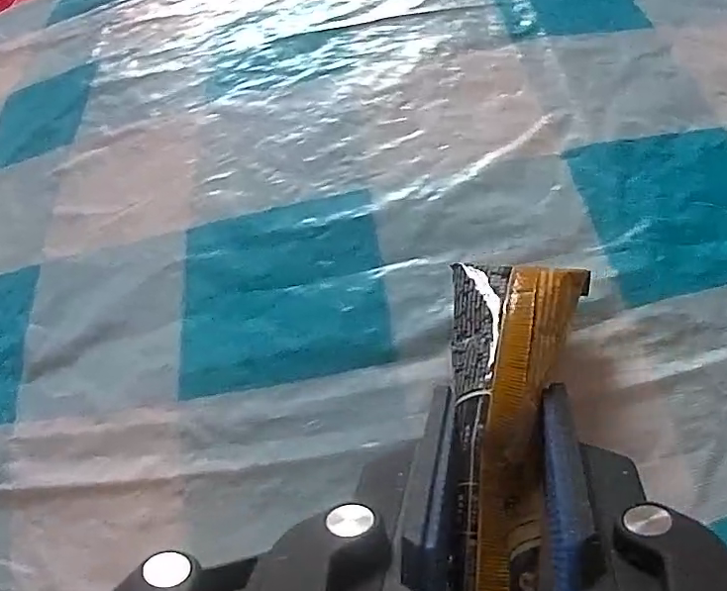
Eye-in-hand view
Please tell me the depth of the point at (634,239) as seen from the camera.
approximately 147 millimeters

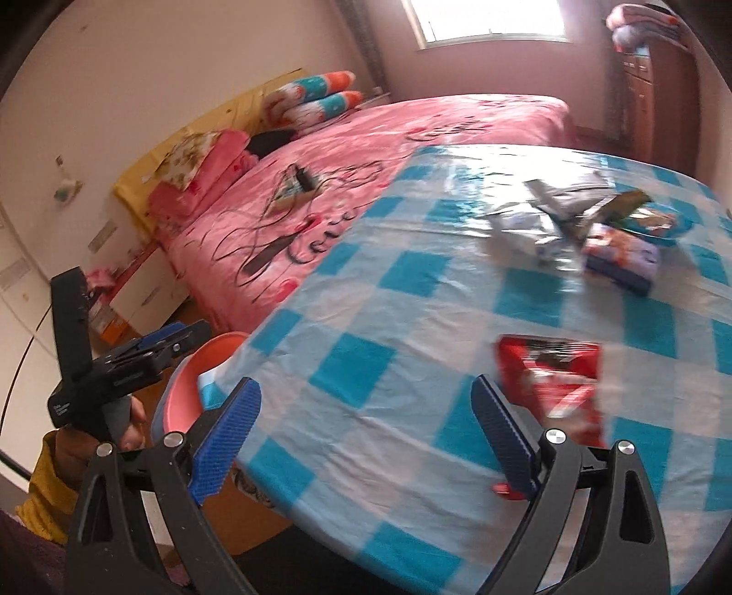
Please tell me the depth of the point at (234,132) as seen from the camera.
approximately 1352 millimeters

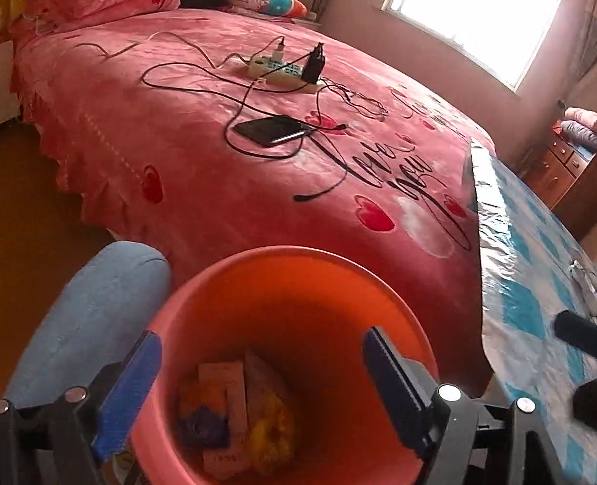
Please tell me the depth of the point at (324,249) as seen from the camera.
approximately 307 millimeters

